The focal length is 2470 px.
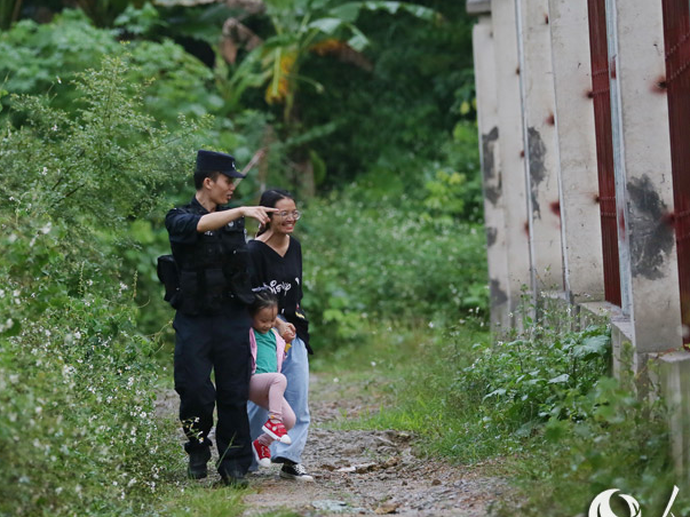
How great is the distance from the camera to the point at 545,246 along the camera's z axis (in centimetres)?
2340

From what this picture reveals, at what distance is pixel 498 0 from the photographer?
28.5 m

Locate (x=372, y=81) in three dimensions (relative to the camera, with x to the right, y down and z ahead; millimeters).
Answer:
(553, -3561, 49701)

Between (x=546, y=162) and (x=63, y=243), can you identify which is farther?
(x=546, y=162)

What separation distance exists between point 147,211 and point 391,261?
65.1ft

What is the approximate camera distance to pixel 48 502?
11738mm

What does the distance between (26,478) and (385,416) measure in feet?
38.8

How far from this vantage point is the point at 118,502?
13.5 meters

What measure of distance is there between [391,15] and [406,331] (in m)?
15.9

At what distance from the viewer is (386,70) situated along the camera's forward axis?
48.6m

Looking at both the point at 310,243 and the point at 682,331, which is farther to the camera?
the point at 310,243

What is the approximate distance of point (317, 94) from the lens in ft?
163

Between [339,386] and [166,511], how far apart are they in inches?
623

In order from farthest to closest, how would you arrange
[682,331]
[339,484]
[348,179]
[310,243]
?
[348,179], [310,243], [339,484], [682,331]

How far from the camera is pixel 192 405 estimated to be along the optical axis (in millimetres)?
15546

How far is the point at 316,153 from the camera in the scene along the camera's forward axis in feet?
160

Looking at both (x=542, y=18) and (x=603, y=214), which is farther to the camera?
(x=542, y=18)

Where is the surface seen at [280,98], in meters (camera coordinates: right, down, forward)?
(-1.18, -2.95, 45.60)

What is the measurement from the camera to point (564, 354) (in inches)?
663

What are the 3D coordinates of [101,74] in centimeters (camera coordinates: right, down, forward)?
(-186, -140, 1883)

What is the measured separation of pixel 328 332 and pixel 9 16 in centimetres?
1267

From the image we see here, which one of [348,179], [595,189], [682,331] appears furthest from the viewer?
[348,179]

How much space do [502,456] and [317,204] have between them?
27.6 metres
